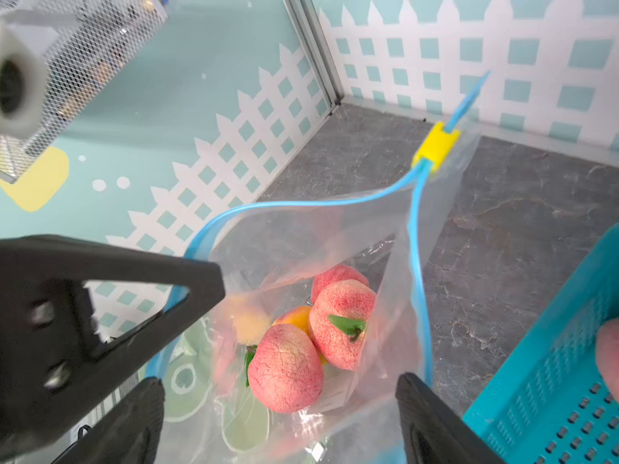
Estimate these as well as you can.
### Sliding the camera sideways to centre the teal basket @ (546, 414), which way should it move, right or left?
right

### For a grab at the centre of this view, which way would the grab be too far relative to the teal basket @ (546, 414), left or right?
left

